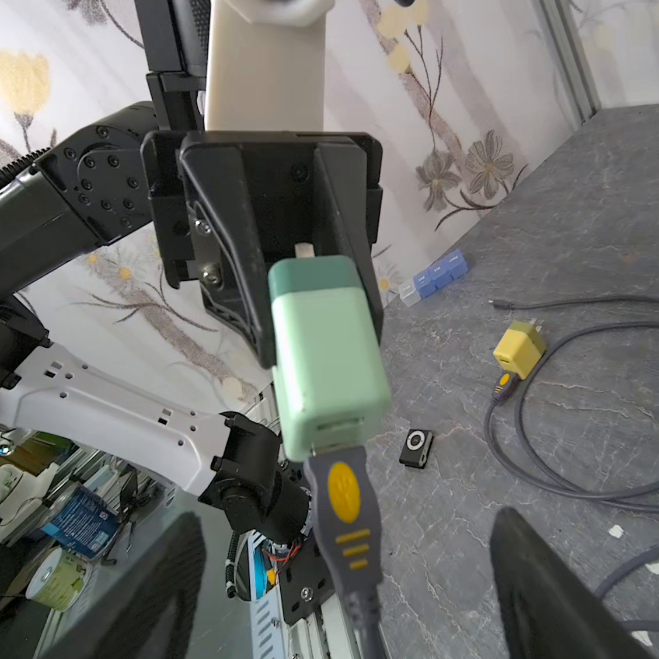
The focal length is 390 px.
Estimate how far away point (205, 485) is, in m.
0.38
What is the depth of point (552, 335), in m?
0.45
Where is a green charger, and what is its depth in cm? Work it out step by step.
Location: (326, 362)
Opposite edges: (276, 363), (379, 346)
Size in the image = √((379 - 276)² + (363 - 346)²) = 104 px
Physical size ≈ 2.8 cm
Depth = focal length · physical size / size in the image = 390 · 2.8 / 104 = 10.5 cm
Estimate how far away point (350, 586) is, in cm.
9.7
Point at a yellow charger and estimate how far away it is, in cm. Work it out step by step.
Location: (519, 350)
Opposite edges: (506, 370), (535, 326)
Size in the image = √((535 - 506)² + (370 - 326)²) = 53 px
Physical size ≈ 5.3 cm
Depth = focal length · physical size / size in the image = 390 · 5.3 / 53 = 39.0 cm
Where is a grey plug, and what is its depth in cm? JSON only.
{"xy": [344, 505], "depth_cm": 10.3}
